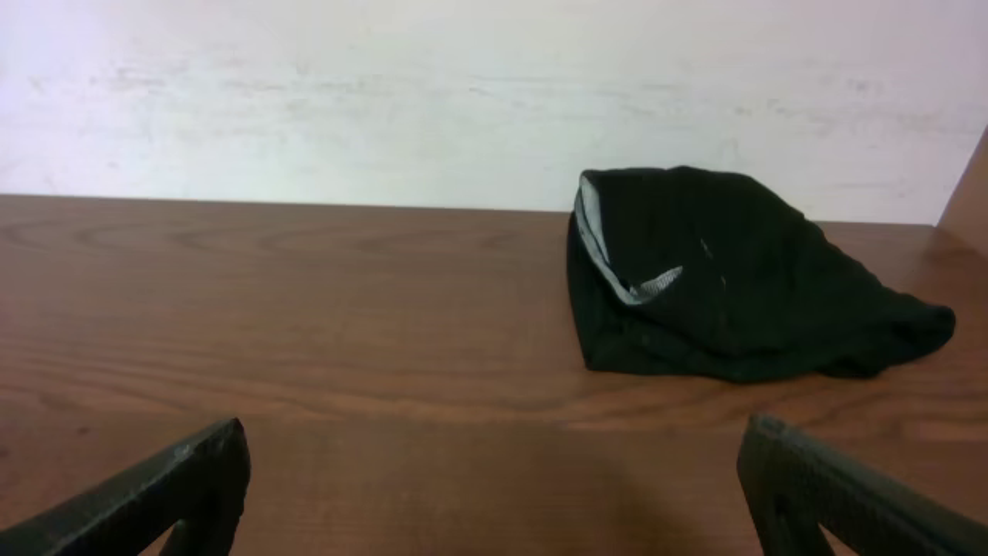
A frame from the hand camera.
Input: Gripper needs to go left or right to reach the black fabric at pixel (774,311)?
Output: right
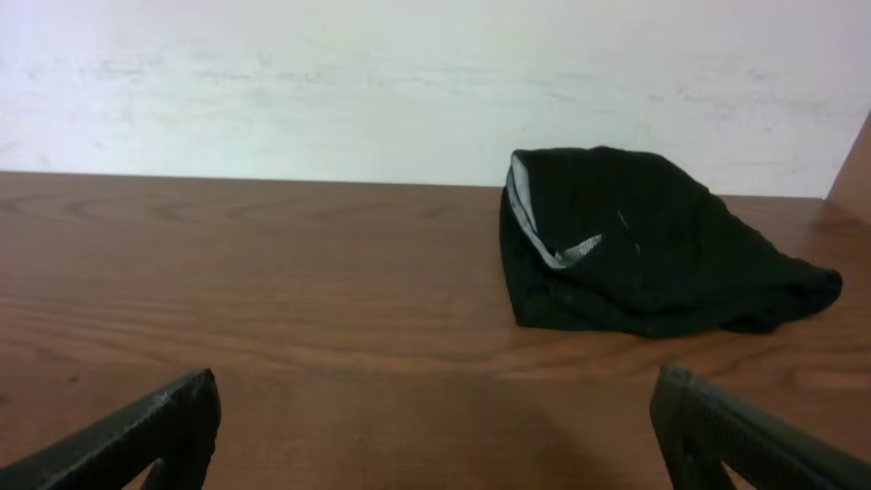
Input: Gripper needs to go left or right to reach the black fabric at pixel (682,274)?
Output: right
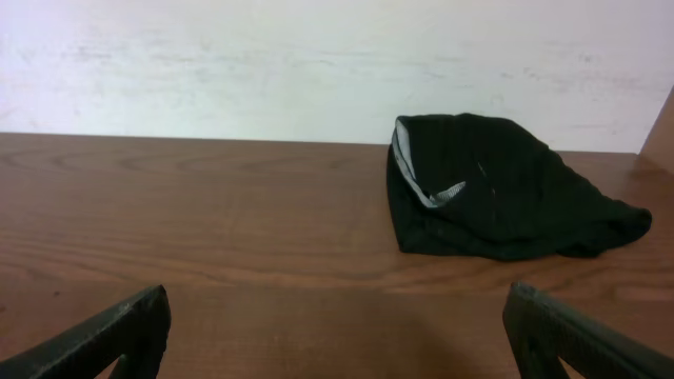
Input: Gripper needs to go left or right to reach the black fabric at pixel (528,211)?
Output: right
